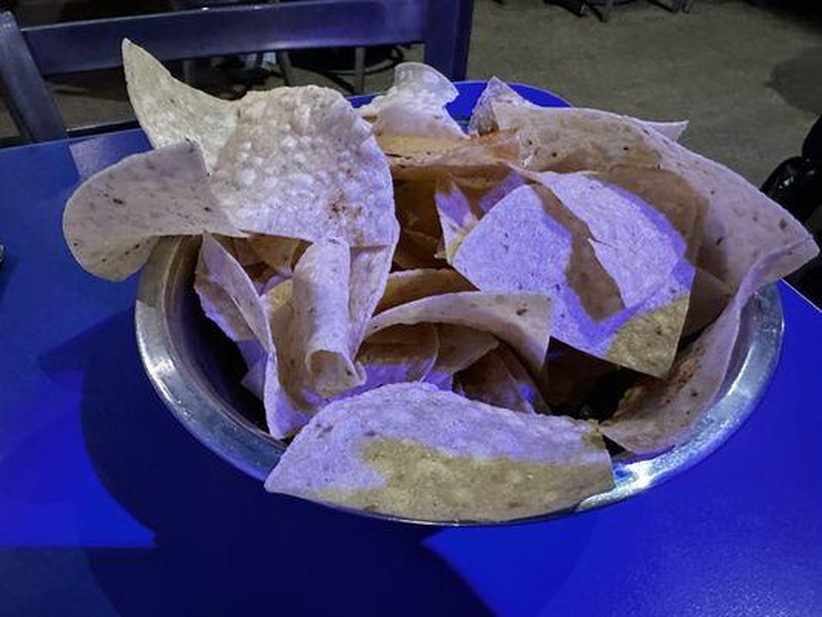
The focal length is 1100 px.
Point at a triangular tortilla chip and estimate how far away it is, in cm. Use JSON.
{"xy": [580, 301], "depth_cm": 37.2}
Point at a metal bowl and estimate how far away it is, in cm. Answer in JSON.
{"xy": [242, 428], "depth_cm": 33.0}
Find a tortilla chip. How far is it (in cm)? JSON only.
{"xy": [441, 458], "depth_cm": 31.7}
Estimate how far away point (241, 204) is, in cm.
37.9
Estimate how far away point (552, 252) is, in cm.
38.0
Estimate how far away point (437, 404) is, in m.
0.327
